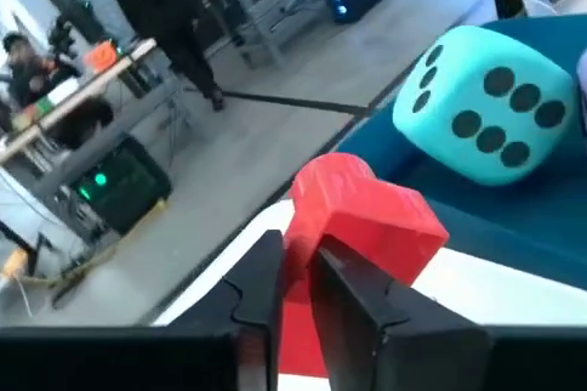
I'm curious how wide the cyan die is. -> Probably around 10.2 cm.
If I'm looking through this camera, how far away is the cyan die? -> Around 23.2 cm.
